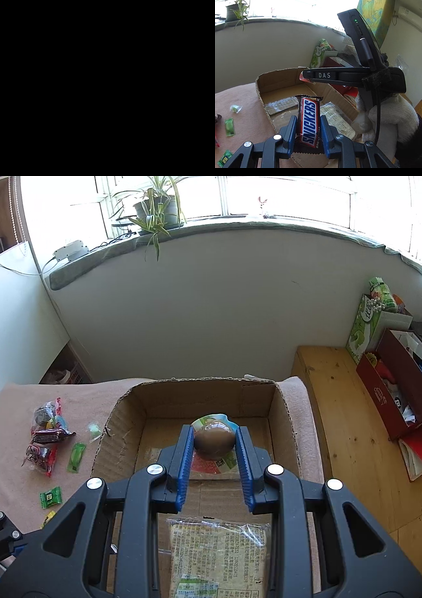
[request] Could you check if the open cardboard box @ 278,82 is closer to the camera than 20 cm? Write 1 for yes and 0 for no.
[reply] 0
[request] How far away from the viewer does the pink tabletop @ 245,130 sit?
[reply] About 15.5 cm
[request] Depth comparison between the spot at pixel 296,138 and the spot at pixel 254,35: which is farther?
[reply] The spot at pixel 254,35
